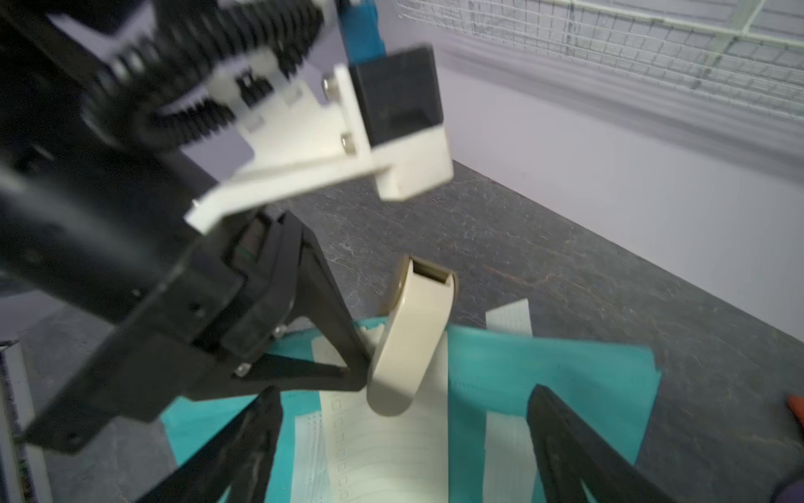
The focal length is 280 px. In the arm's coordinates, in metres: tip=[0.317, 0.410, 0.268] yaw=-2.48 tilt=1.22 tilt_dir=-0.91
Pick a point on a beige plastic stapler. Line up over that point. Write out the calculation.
Beige plastic stapler: pixel (411, 344)
Spot straight below the gripper: (404, 489)
Error right in the picture ≈ 0.003 m
Error up in the picture ≈ 0.028 m
Picture right, in the arm's axes = (cos(yaw), sin(yaw)) = (cos(-2.48), sin(-2.48)) = (-0.789, -0.614)
Picture up, in the arm's axes = (-sin(yaw), cos(yaw)) = (0.614, -0.789)
Move = error right × picture right + error up × picture up = 0.003 × (-0.789, -0.614) + 0.028 × (0.614, -0.789) = (0.015, -0.024) m
New position = tip + move = (0.317, 0.410) + (0.015, -0.024) = (0.332, 0.386) m
Distance to move = √(0.015² + (-0.024)²) = 0.028 m
Lined up before moving (within 0.02 m)? 0.028 ≥ 0.02, so no
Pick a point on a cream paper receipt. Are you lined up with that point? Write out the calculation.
Cream paper receipt: pixel (391, 453)
Spot straight below the gripper: (404, 489)
Error right in the picture ≈ -0.006 m
Error up in the picture ≈ -0.001 m
Picture right, in the arm's axes = (cos(yaw), sin(yaw)) = (cos(-2.48), sin(-2.48)) = (-0.789, -0.614)
Picture up, in the arm's axes = (-sin(yaw), cos(yaw)) = (0.614, -0.789)
Move = error right × picture right + error up × picture up = -0.006 × (-0.789, -0.614) + (-0.001) × (0.614, -0.789) = (0.004, 0.004) m
New position = tip + move = (0.317, 0.410) + (0.004, 0.004) = (0.321, 0.414) m
Distance to move = √(0.004² + 0.004²) = 0.006 m
Lined up (within 0.02 m)? 0.006 < 0.02, so yes
